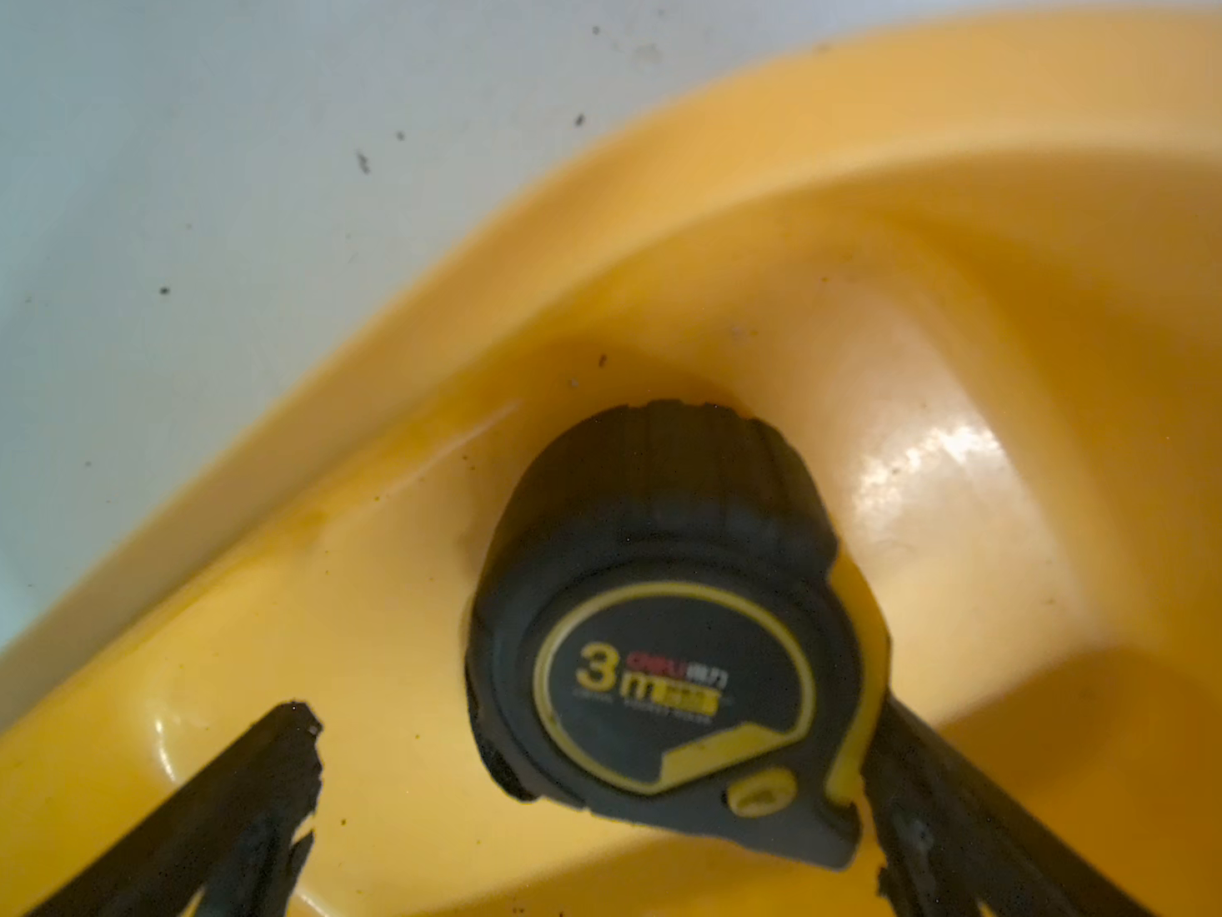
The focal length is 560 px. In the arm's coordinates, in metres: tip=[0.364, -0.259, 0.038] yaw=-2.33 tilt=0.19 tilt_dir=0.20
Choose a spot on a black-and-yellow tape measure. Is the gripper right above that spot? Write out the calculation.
Black-and-yellow tape measure: at (665, 633)
Where the gripper would land: (589, 727)
Error right in the image ≈ 0.012 m
Error up in the image ≈ 0.025 m
Image right, in the arm's axes = (cos(yaw), sin(yaw)) = (cos(-2.33), sin(-2.33)) = (-0.688, -0.725)
Image up, in the arm's axes = (-sin(yaw), cos(yaw)) = (0.725, -0.688)
Move = error right × image right + error up × image up = 0.012 × (-0.688, -0.725) + 0.025 × (0.725, -0.688) = (0.010, -0.026) m
Goal = tip + move = (0.364, -0.259) + (0.010, -0.026) = (0.374, -0.285) m
Distance to move = √(0.010² + (-0.026)²) = 0.028 m
Lined up (within 0.02 m)? 0.028 ≥ 0.02, so no
